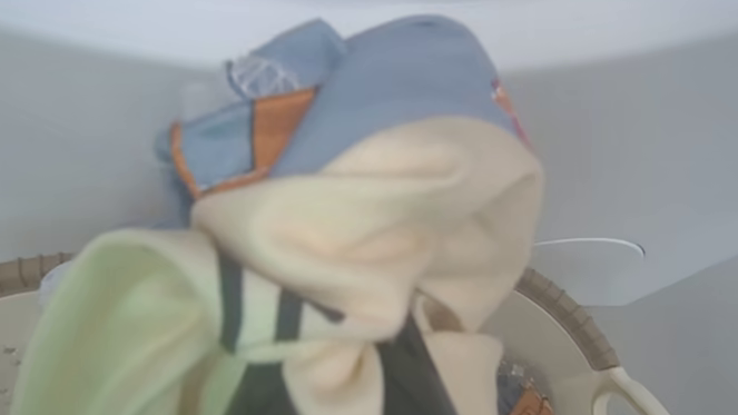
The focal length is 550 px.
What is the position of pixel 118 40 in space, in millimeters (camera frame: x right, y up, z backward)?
(-73, 49, -158)

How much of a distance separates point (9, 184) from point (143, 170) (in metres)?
0.06

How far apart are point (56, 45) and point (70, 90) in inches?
0.76

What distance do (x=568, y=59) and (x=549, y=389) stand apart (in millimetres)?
151

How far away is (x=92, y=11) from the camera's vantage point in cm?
15.4

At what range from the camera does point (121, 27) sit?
15.7 centimetres

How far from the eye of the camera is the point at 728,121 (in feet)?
0.69

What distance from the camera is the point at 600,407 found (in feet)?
0.76

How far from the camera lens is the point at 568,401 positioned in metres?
0.24

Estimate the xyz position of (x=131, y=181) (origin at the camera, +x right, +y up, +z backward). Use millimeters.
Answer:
(-97, 10, -222)

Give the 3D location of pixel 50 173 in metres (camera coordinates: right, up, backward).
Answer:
(-0.125, 0.014, -0.211)

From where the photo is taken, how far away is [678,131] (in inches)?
8.42

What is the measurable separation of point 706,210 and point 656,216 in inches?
1.07

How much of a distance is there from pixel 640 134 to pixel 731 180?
0.265ft

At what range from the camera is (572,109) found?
19.6 centimetres

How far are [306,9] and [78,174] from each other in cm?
11.7

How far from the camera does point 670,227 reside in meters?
0.31

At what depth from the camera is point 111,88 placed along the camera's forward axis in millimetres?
172
